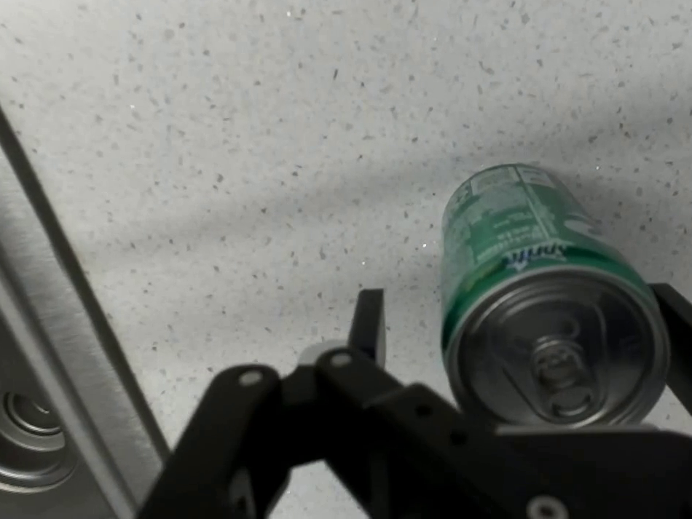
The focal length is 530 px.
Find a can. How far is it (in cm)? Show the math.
Position in the image: (556, 334)
Edge pixels: (442, 296), (653, 294)
Span in the image = √((653 − 442)² + (296 − 294)²) = 211 px
True span ≈ 5.2 cm
Distance from the camera = focal length × true span ÷ span in the image = 530 × 5.2 ÷ 211 = 13.1 cm
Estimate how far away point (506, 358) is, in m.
0.14
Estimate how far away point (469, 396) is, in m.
0.14
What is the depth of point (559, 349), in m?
0.13
